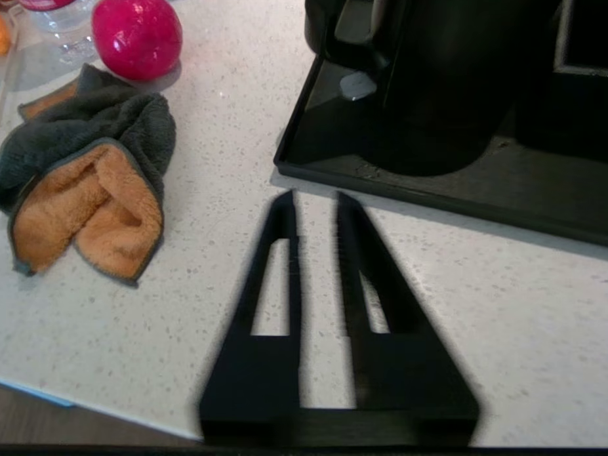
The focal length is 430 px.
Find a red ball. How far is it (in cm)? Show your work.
Pixel: (137, 30)
Edge pixels: (98, 52), (176, 13)
Size in pixels = √((176 − 98)² + (52 − 13)²) = 87 px
True size ≈ 7.7 cm
Distance = focal length × true size ÷ size in pixels = 430 × 7.7 ÷ 87 = 38.1 cm
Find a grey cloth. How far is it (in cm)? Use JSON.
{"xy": [113, 112], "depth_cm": 36.0}
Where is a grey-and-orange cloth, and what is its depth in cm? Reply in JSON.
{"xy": [84, 156], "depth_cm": 32.4}
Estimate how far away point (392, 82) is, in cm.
34.4
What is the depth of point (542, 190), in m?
0.329
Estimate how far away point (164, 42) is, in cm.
37.4
